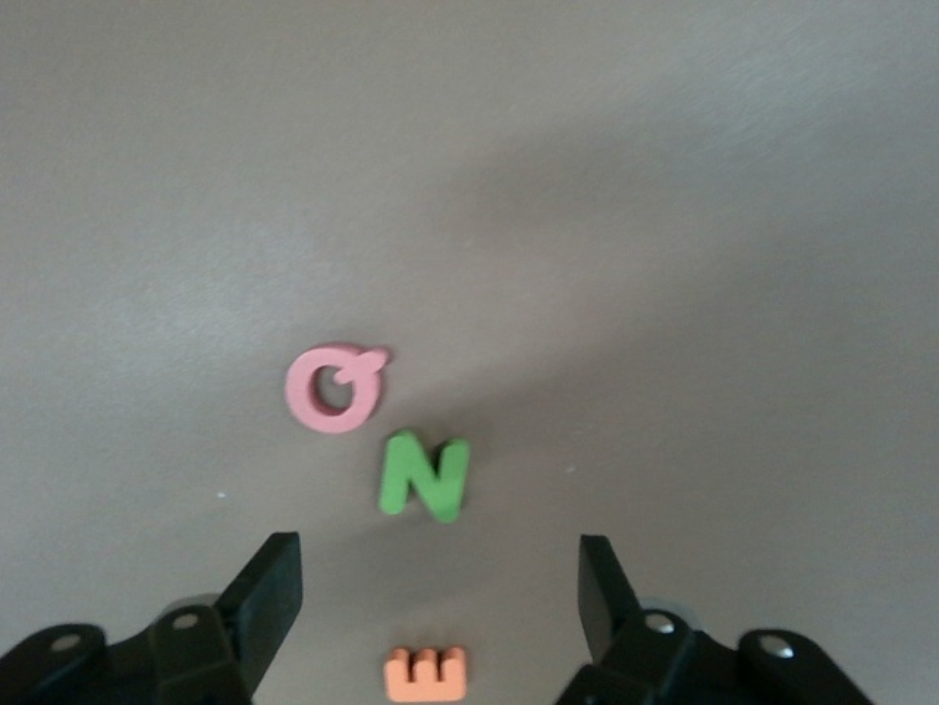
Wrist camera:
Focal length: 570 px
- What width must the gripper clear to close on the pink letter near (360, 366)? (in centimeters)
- 3.3 centimeters
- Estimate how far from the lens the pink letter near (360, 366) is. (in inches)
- 8.0 inches
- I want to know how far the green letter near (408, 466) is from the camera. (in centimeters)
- 21.1 centimeters
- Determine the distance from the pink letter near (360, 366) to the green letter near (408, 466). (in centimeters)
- 4.1 centimeters
